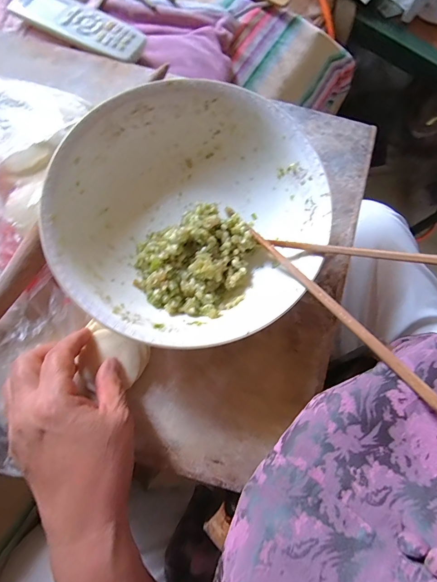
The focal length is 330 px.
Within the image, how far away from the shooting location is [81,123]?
0.28m

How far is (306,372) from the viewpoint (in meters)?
0.29

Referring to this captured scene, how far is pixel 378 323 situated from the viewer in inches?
16.88

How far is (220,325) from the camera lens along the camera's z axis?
0.26 meters

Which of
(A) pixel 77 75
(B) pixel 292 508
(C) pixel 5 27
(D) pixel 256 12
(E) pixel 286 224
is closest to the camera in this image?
(B) pixel 292 508

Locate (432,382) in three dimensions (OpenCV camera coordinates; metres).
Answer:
(0.116, 0.050, 0.178)

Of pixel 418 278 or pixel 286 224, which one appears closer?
pixel 286 224

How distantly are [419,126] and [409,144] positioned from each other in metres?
0.07

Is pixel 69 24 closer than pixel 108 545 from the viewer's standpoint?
No

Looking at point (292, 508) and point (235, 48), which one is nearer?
point (292, 508)

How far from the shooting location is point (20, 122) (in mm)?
324

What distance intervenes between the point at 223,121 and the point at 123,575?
348 mm

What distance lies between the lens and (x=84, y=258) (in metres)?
0.27

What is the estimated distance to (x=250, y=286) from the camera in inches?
11.56

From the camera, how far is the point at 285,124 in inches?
11.02

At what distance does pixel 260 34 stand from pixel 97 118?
32.5 centimetres

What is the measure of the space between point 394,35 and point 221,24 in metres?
0.34

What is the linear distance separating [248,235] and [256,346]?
0.327 feet

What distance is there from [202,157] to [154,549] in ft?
1.37

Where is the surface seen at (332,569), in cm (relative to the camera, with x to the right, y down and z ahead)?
(5.3, 13.1, 15.3)

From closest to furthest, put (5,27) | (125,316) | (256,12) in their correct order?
(125,316), (5,27), (256,12)

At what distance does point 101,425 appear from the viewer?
0.717 feet

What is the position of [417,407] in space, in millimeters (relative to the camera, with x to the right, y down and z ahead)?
(106, 62, 175)
